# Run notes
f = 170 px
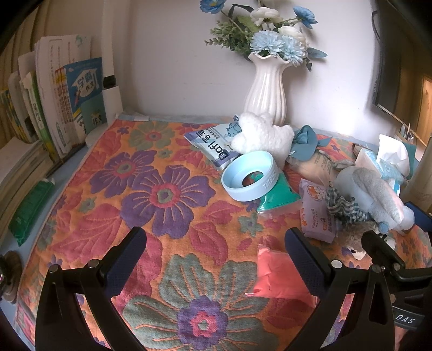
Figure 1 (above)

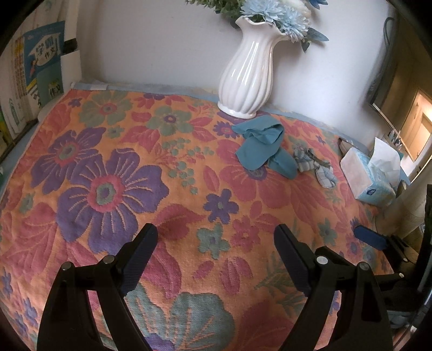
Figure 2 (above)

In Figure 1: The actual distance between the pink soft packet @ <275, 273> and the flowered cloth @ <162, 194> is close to 15.2 centimetres.
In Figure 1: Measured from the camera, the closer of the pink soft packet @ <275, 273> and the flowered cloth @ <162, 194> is the pink soft packet.
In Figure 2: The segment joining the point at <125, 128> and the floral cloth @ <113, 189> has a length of 9.9 centimetres.
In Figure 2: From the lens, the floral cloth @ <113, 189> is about 13.3 centimetres away.
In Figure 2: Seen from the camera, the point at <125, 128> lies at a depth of 19.0 centimetres.
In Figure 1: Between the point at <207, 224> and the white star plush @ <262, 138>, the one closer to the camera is the point at <207, 224>.
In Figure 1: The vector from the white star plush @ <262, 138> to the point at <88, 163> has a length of 28.7 centimetres.
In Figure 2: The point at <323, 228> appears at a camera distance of 15.9 centimetres.
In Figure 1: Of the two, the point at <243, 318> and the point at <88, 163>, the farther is the point at <88, 163>.
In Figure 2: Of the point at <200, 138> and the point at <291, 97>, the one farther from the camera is the point at <291, 97>.
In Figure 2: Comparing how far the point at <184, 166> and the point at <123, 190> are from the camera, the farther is the point at <184, 166>.
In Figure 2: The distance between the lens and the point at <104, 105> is 21.0 centimetres.
